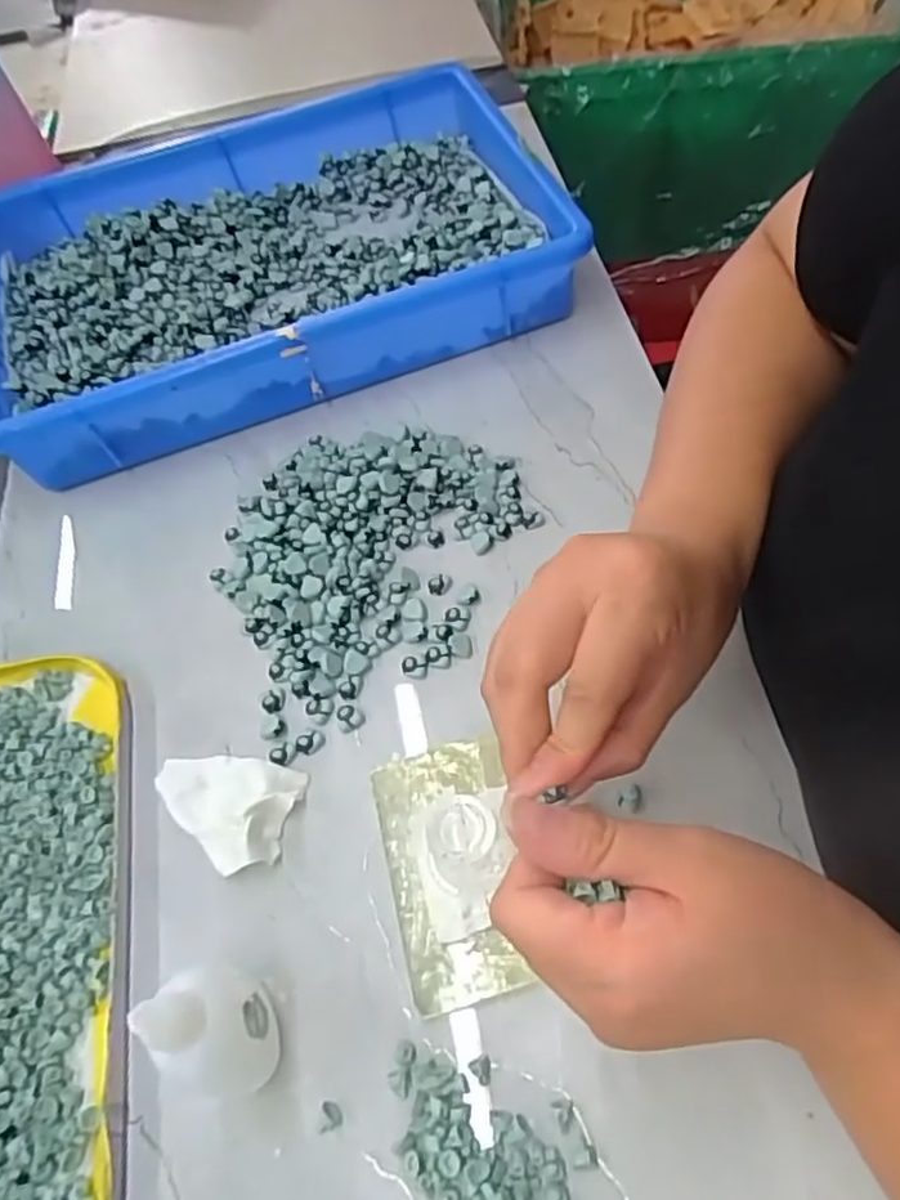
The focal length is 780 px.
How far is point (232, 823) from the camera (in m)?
0.34
